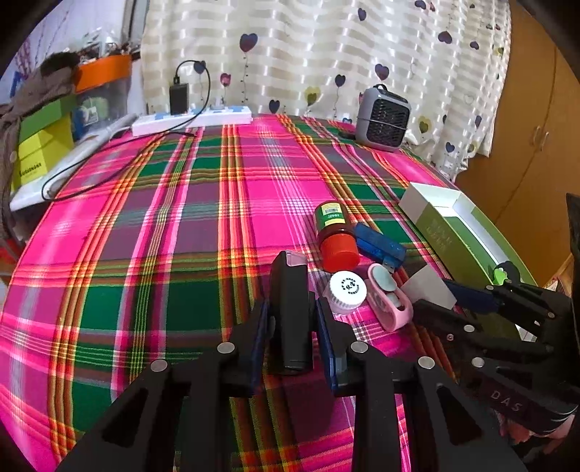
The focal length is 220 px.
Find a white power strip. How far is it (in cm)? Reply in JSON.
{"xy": [232, 115], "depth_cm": 38.1}
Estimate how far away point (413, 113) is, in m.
0.676
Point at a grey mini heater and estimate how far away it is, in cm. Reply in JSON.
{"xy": [383, 112], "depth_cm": 35.9}
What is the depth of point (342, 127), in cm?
50.1
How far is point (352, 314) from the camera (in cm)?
14.8
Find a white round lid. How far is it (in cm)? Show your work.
Location: (345, 292)
Endpoints: (335, 273), (355, 309)
Apparent size = √((355 − 335)² + (309 − 273)²) = 41 px
True size ≈ 2.7 cm
Depth = focal length × true size / apparent size = 220 × 2.7 / 41 = 14.5 cm
